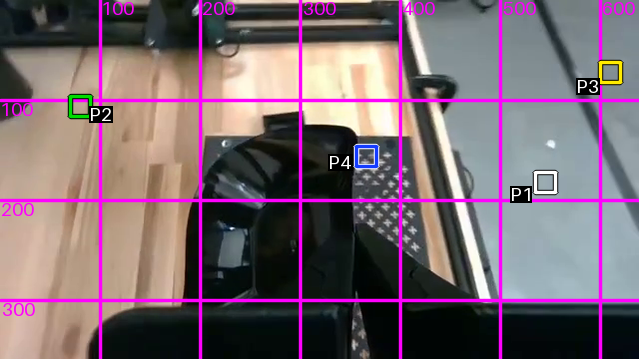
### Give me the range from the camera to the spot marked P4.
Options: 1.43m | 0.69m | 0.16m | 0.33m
0.33m

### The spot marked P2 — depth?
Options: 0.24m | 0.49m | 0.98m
0.49m

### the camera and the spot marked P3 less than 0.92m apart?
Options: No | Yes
No

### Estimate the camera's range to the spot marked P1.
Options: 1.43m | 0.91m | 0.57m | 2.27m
1.43m

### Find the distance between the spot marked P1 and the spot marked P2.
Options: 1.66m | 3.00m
1.66m

